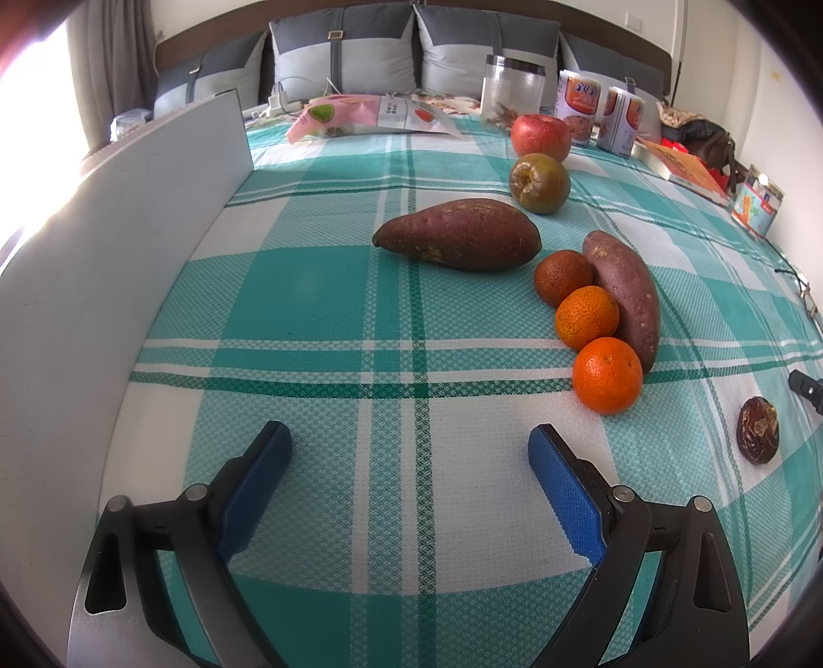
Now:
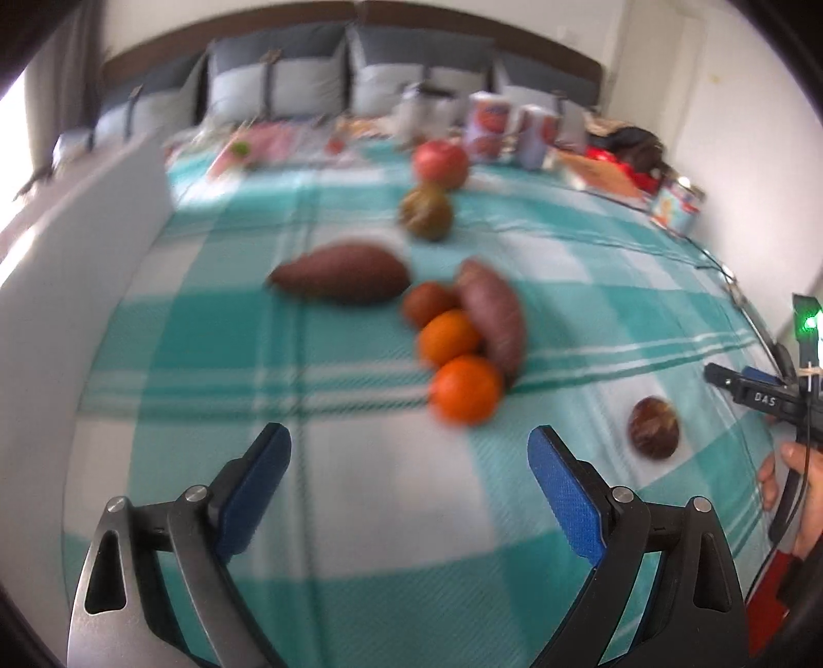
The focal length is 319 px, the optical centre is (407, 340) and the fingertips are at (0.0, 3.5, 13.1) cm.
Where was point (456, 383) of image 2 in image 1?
[603, 365]
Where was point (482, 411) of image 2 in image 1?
[627, 398]
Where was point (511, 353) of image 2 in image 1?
[649, 337]
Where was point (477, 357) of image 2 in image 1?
[617, 338]
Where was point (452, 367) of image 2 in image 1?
[597, 346]
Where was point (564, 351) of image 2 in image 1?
[682, 340]
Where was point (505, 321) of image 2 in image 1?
[643, 302]
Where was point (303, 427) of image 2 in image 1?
[424, 408]
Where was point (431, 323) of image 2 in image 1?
[571, 296]
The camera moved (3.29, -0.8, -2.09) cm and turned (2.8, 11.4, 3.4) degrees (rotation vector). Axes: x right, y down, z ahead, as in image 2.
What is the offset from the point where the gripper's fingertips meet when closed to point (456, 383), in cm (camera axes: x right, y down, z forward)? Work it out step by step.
In image 1: (603, 365)
Lens distortion: too large to triangulate
Estimated depth ≈ 13.9 cm
Right of the camera = (x − centre x) × depth / focal length = (456 − 407) × 13.9 / 319 = 2.1 cm
Down from the camera = (y − centre y) × depth / focal length = (383 − 340) × 13.9 / 319 = 1.9 cm
From the fingertips = (right, down, depth) − fingertips = (2.1, 1.9, 13.9) − (0.0, 3.5, 13.1) = (2.1, -1.6, 0.8) cm
If I closed now, would that point be between the fingertips? maybe
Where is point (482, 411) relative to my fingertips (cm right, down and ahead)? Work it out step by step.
In image 1: (627, 398)
Lens distortion: too large to triangulate
Estimated depth ≈ 13.8 cm
Right of the camera ≈ 3.4 cm
Down from the camera ≈ 3.2 cm
From the fingertips = (right, down, depth) − fingertips = (3.4, 3.2, 13.8) − (0.0, 3.5, 13.1) = (3.4, -0.3, 0.7) cm
If I closed now, would that point be between the fingertips? maybe
